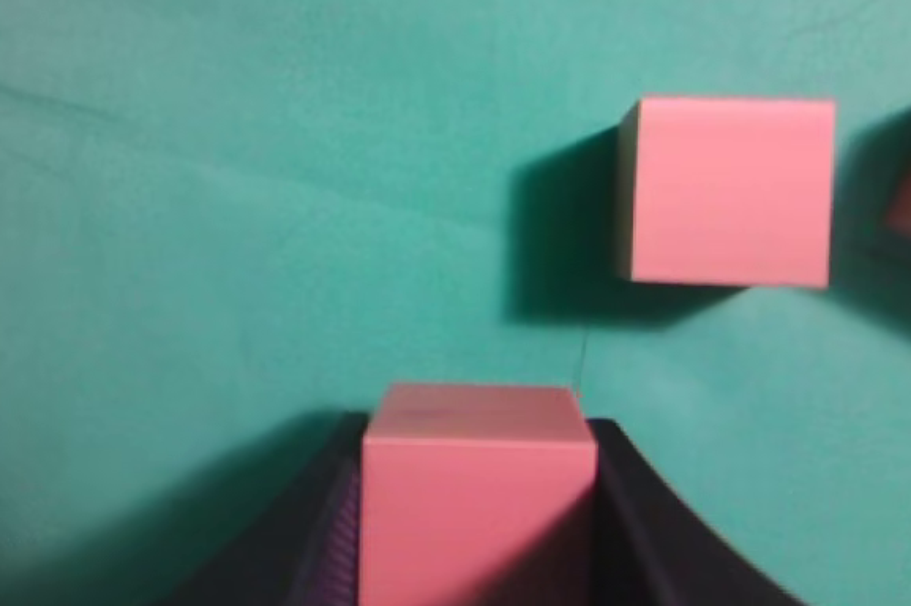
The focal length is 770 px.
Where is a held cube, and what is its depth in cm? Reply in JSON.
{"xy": [472, 510], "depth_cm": 9.8}
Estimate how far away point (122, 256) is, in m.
0.167
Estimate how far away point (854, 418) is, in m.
0.154
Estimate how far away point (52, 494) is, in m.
0.167
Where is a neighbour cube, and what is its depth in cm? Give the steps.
Location: (731, 187)
Endpoints: (721, 284), (726, 98)
Size in the image = √((726 - 721)² + (284 - 98)²) = 186 px
True size ≈ 3.1 cm
Depth = focal length · true size / size in the image = 770 · 3.1 / 186 = 12.8 cm
